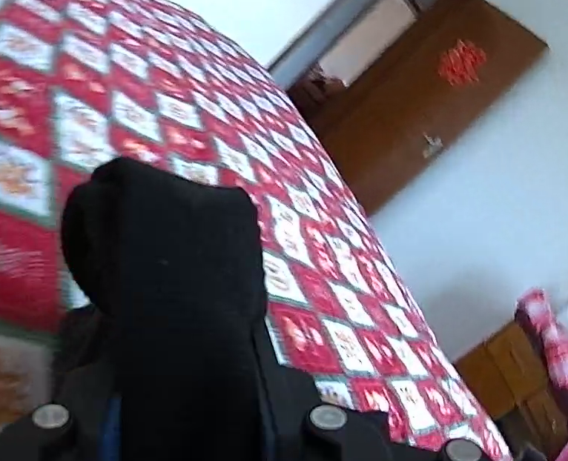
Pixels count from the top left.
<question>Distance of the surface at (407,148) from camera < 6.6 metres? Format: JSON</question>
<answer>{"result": true}</answer>
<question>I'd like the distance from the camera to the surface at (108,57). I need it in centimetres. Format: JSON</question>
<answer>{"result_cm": 65.0}</answer>
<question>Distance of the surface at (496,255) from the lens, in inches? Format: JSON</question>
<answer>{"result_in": 94.7}</answer>
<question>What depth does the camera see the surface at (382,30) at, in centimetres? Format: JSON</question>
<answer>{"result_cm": 447.0}</answer>
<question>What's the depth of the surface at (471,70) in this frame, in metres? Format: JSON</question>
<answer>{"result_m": 2.714}</answer>
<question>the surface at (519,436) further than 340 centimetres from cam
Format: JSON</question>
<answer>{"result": false}</answer>
